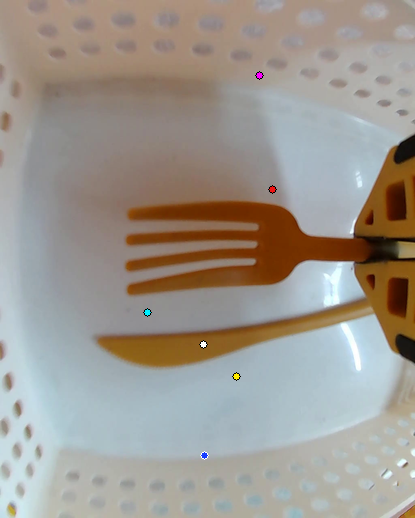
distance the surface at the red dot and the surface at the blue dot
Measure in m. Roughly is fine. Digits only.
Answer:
0.14
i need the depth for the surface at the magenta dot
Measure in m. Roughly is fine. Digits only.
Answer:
0.10
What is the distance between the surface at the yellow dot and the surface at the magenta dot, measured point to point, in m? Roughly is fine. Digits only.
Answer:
0.14
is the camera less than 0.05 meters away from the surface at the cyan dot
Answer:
no
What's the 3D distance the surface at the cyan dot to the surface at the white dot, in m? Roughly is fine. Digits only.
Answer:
0.03
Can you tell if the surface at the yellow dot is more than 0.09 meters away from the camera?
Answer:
yes
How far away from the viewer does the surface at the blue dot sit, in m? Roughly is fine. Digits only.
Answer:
0.11
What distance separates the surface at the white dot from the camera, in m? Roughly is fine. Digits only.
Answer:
0.11
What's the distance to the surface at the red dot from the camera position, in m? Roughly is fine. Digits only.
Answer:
0.11
